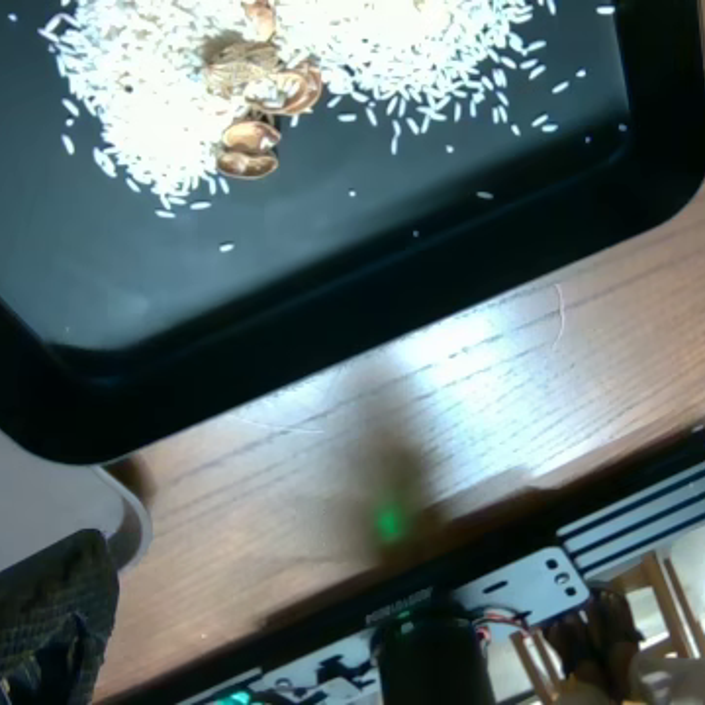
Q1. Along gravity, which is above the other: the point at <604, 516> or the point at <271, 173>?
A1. the point at <604, 516>

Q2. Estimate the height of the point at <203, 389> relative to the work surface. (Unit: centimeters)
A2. 2.6 cm

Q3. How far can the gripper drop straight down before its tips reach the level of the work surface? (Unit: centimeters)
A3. 17.7 cm

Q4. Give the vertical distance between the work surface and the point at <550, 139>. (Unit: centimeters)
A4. 0.0 cm

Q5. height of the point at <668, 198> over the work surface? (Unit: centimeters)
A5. 3.5 cm

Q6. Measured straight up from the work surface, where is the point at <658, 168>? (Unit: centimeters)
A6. 2.1 cm

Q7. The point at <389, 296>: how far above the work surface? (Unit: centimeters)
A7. 2.0 cm

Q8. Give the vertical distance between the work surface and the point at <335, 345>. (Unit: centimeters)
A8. 3.4 cm

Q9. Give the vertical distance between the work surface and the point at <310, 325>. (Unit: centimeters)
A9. 1.7 cm

